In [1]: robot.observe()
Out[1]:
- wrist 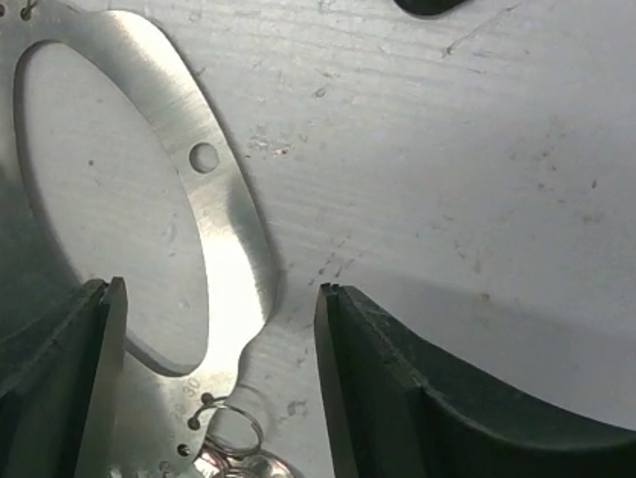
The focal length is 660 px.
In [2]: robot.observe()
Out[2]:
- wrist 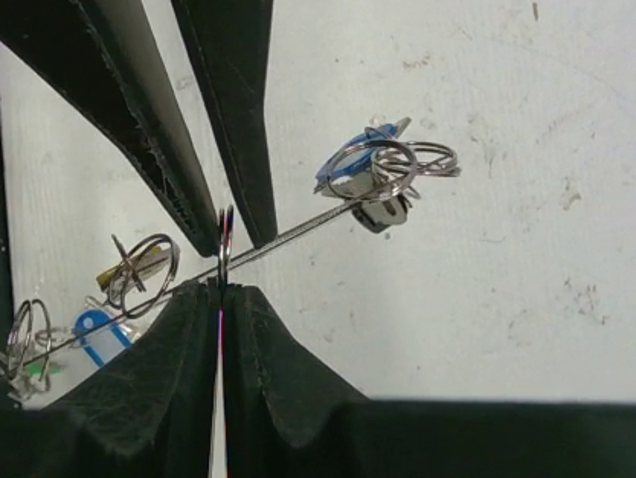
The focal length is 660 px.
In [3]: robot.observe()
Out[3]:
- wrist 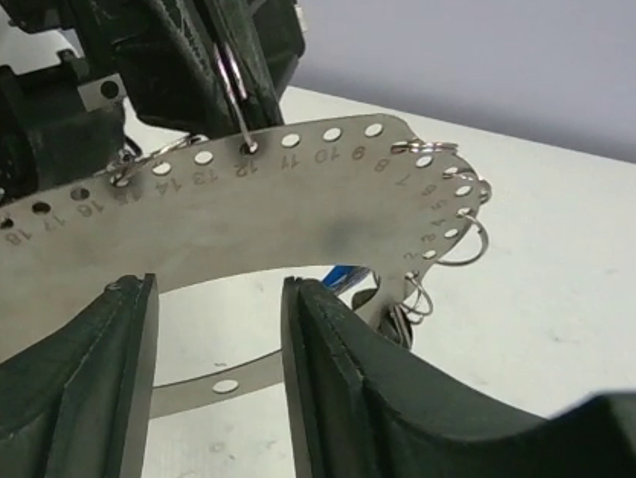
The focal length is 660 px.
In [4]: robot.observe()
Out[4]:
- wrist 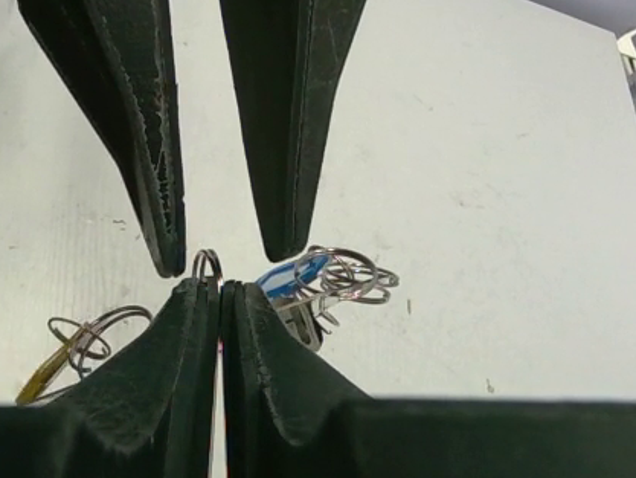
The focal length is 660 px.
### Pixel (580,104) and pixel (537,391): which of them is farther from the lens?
pixel (580,104)

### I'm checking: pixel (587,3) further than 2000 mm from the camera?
Nope.

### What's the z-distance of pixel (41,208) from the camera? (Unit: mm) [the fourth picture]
409

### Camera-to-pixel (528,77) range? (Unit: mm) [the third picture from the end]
447

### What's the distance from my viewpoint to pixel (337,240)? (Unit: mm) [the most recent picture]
525

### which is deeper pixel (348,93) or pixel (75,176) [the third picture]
pixel (348,93)

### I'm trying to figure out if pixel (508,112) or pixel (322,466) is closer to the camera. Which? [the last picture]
pixel (322,466)

